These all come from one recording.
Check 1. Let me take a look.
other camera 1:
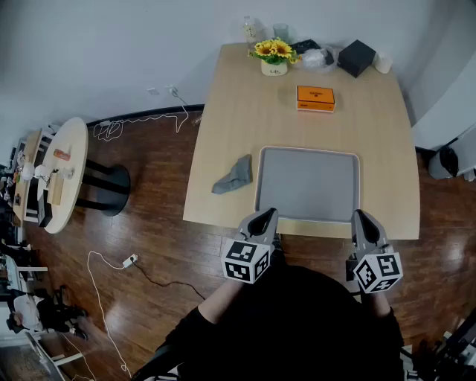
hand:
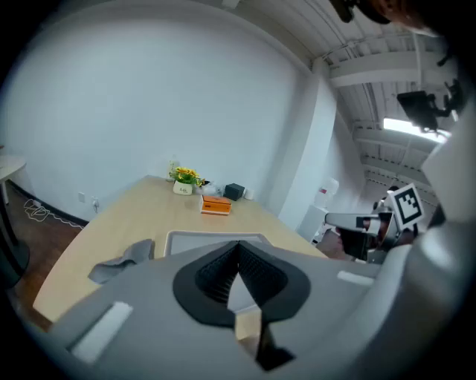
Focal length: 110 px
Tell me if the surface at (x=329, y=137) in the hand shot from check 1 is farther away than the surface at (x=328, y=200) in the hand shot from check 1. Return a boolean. false
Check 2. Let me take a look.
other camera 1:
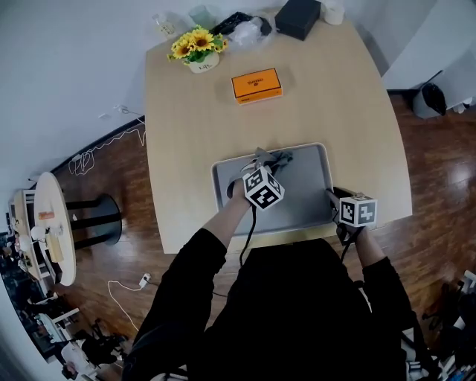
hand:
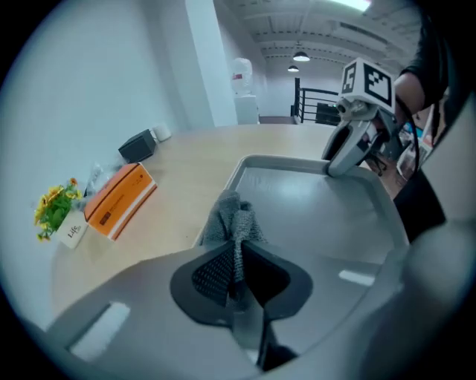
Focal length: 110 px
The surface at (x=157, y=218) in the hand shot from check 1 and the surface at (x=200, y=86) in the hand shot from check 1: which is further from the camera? surface at (x=200, y=86) in the hand shot from check 1
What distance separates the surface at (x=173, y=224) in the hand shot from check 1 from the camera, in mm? 388
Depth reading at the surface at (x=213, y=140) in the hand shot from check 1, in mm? 921
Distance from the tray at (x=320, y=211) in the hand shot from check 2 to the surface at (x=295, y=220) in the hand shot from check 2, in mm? 39
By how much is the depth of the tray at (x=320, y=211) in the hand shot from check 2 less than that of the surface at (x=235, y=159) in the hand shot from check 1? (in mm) 941
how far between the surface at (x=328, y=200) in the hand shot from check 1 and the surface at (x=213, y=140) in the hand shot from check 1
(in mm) 1749
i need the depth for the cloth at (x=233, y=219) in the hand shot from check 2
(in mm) 119
